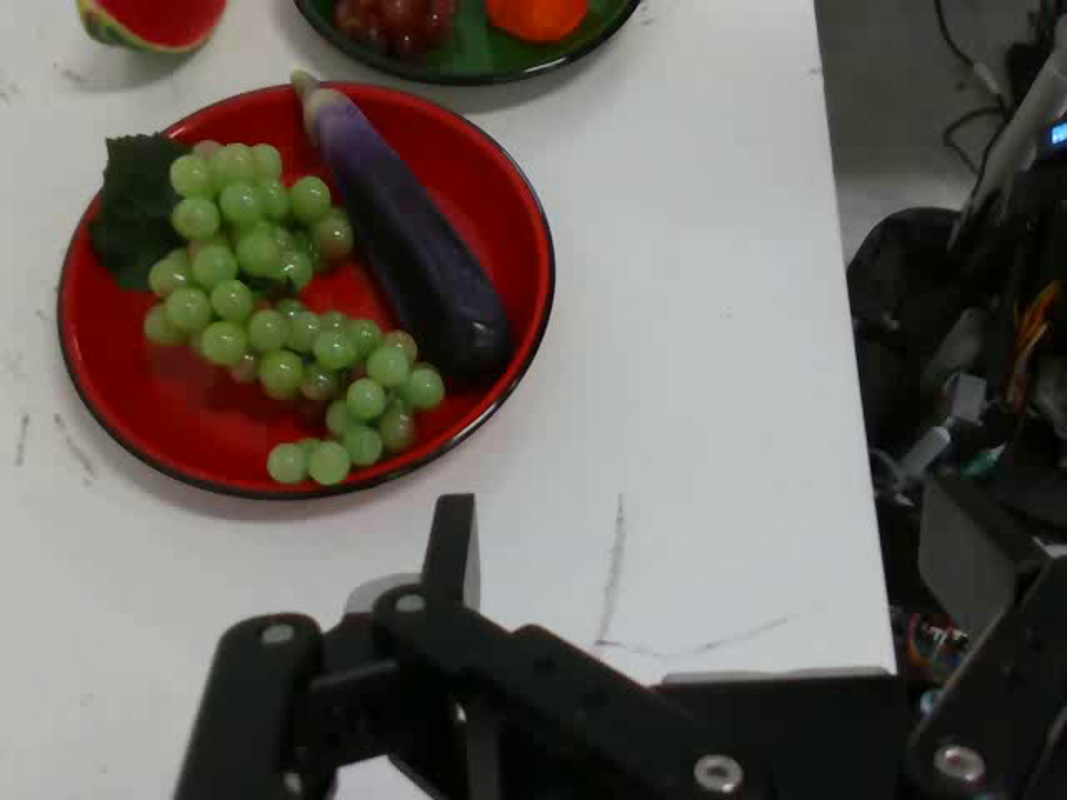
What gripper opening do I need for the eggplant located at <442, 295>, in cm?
4.3 centimetres
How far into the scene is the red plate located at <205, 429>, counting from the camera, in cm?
49.1 centimetres
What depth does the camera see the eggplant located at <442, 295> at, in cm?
48.5 centimetres
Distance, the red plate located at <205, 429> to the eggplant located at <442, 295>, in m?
0.132 metres
